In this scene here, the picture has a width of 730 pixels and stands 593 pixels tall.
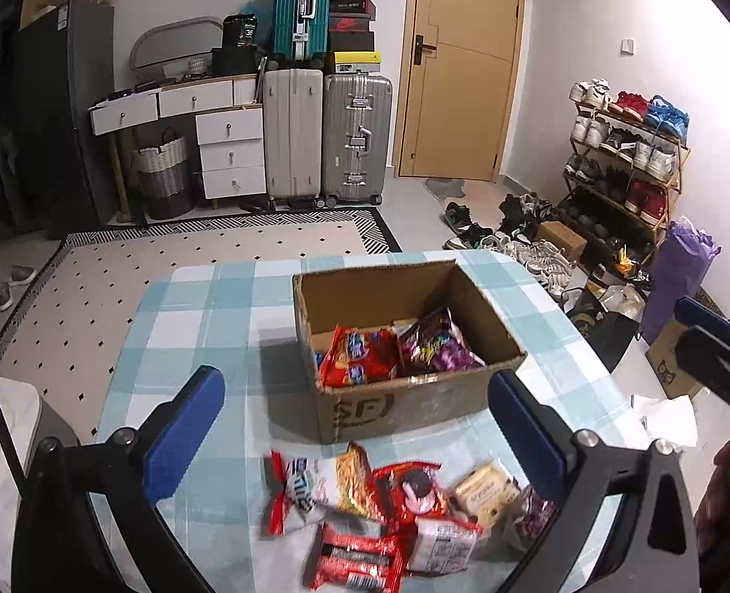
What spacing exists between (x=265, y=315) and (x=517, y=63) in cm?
261.1

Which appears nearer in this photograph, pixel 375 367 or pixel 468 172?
pixel 375 367

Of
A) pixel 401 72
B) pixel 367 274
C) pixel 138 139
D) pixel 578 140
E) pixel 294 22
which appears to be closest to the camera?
pixel 367 274

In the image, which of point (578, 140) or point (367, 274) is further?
point (578, 140)

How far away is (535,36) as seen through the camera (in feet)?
5.055

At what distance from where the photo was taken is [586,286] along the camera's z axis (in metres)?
0.934

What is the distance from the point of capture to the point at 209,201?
1651 millimetres

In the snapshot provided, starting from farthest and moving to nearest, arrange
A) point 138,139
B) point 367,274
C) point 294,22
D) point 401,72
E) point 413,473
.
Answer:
point 401,72
point 138,139
point 294,22
point 367,274
point 413,473

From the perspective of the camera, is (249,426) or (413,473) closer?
(413,473)

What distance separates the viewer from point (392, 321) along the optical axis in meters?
0.426

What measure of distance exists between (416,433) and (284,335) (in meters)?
0.211

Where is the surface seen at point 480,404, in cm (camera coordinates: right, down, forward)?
(12.9, 12.2, 32.4)

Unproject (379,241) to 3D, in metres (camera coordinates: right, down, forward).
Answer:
(0.069, -0.256, 1.475)

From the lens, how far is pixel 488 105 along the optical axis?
1.976 meters

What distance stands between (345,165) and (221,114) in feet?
2.328

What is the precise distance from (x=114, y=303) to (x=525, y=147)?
2808 mm

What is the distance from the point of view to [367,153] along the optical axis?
5.116 ft

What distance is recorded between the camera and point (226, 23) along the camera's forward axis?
0.999m

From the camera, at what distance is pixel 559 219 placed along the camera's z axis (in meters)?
1.587

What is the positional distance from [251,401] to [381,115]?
1.542m

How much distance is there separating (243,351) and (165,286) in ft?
0.695

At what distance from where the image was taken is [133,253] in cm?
126.1

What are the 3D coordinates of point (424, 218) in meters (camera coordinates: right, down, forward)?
(0.335, -0.433, 1.722)
